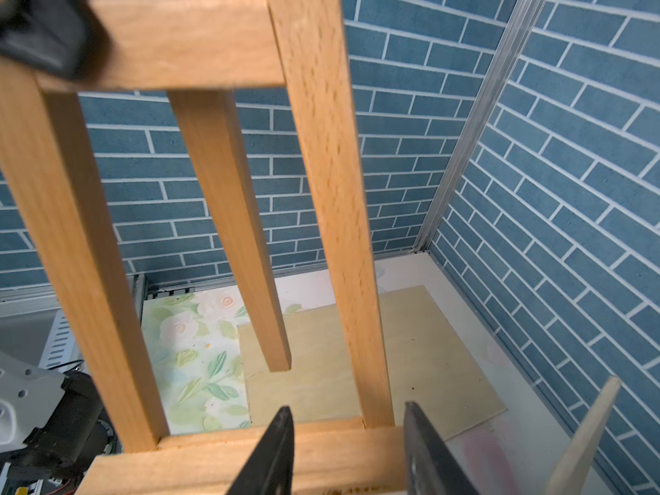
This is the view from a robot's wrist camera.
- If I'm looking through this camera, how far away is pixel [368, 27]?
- about 457 millimeters
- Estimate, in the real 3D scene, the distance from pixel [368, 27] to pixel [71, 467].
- about 695 millimeters
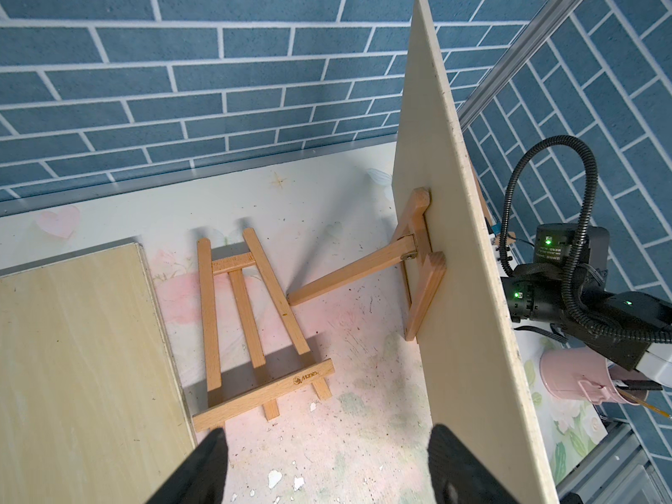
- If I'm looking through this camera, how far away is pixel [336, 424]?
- about 421 millimeters
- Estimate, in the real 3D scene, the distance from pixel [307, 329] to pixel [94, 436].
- about 296 millimeters
